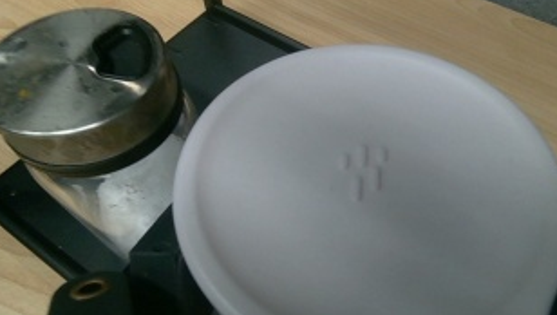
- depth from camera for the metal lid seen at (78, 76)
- about 0.118 meters
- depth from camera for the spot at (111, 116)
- about 0.111 meters
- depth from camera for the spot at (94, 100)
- about 0.114 meters
